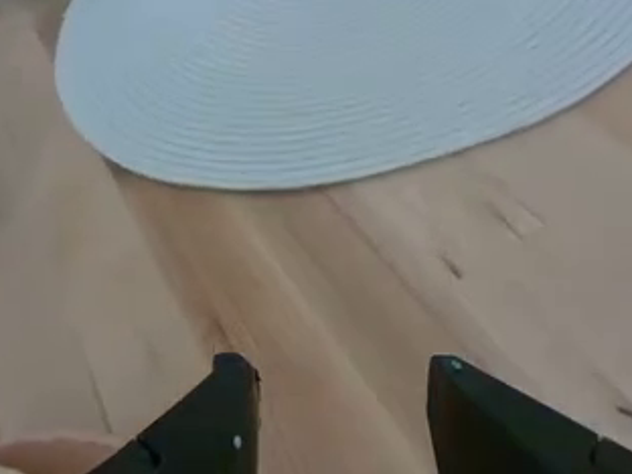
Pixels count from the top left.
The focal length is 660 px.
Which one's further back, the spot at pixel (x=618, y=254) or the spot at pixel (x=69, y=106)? The spot at pixel (x=69, y=106).
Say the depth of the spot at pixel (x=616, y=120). 25.8 cm.
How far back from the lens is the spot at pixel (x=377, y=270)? 24.7 cm.
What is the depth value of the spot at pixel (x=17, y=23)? 45.1 cm.
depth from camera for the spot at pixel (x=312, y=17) 35.2 cm.
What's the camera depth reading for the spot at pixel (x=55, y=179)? 33.5 cm.
